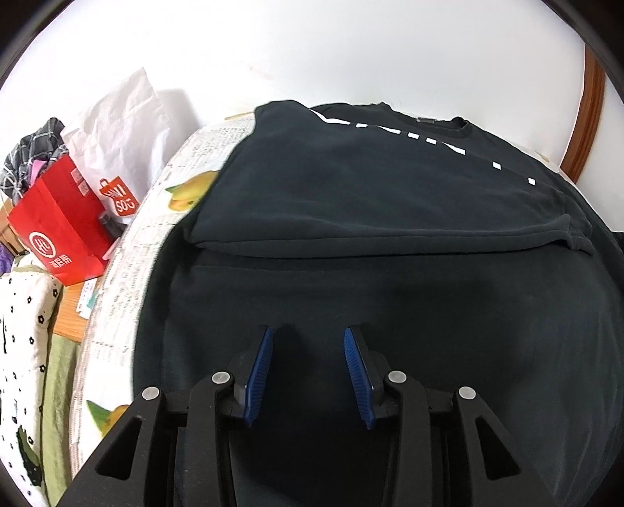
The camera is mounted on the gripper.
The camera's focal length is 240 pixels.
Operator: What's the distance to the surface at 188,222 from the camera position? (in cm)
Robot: About 16.6 cm
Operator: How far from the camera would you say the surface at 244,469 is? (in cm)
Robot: About 8.5 cm
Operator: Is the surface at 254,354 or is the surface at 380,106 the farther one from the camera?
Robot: The surface at 380,106
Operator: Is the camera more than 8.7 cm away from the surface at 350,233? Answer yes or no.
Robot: Yes
